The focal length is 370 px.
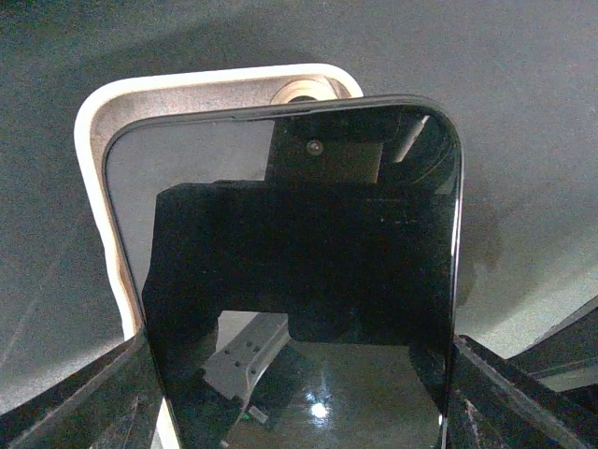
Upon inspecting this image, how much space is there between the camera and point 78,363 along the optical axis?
0.339 ft

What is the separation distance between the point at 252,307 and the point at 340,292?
2.0 cm

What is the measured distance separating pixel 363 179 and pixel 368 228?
0.011m

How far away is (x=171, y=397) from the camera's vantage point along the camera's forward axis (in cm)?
9.2

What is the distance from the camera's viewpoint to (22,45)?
3.20 inches

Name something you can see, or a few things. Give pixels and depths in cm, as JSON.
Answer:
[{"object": "phone case", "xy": [94, 131], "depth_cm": 8.6}]

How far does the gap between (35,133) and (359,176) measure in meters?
0.077

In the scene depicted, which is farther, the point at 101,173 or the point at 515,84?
the point at 515,84

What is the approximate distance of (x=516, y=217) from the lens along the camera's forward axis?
0.516 feet

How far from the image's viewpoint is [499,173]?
0.147m

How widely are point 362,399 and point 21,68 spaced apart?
110 millimetres

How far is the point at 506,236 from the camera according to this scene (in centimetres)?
15.8

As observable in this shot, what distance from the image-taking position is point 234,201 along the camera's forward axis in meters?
0.080

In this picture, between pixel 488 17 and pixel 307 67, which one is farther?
pixel 488 17

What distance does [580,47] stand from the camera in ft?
0.481

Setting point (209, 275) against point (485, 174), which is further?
point (485, 174)

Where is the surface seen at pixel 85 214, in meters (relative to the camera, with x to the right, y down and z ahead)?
(-0.056, -0.003, 0.095)

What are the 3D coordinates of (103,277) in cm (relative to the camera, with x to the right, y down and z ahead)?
(-5.4, 1.4, 10.0)
